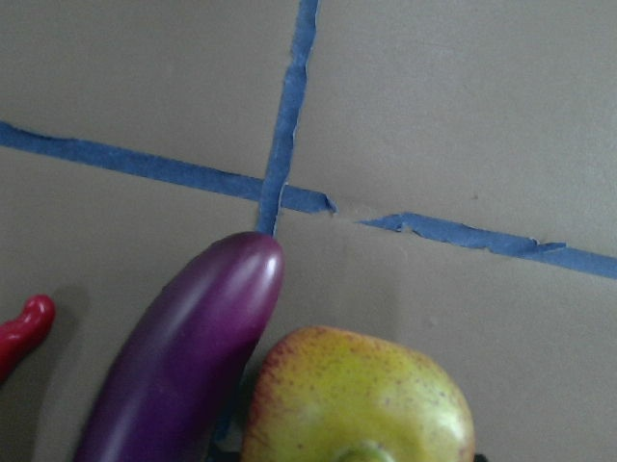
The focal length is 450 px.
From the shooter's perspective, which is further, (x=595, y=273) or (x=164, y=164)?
(x=595, y=273)

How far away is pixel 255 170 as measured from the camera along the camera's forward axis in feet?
0.648

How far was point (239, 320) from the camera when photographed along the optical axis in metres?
0.157

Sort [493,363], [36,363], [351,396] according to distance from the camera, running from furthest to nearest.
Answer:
[493,363] → [36,363] → [351,396]

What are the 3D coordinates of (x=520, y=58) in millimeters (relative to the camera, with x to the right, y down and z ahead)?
(104, -85, 221)

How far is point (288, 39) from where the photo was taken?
206mm

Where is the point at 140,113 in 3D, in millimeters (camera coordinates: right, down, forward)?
(-73, -51, 193)

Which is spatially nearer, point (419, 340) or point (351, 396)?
point (351, 396)

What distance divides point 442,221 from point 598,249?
0.080 m

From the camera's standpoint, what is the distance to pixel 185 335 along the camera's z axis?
5.98 inches

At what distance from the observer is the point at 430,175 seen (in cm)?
20.8

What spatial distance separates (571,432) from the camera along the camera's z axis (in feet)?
0.675

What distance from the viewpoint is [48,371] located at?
0.583 ft

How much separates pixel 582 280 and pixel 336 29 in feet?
0.550

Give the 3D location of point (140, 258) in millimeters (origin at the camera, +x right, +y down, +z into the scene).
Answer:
(-71, 12, 187)

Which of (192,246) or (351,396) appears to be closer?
(351,396)

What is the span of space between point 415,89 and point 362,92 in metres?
0.026

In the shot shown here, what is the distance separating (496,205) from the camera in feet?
0.693

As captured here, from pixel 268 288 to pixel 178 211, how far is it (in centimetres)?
5.7

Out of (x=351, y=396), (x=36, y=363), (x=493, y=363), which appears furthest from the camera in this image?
(x=493, y=363)

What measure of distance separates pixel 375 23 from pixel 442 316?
5.55 inches

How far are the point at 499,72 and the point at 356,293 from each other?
0.130m

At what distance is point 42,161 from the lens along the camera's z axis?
18.6cm
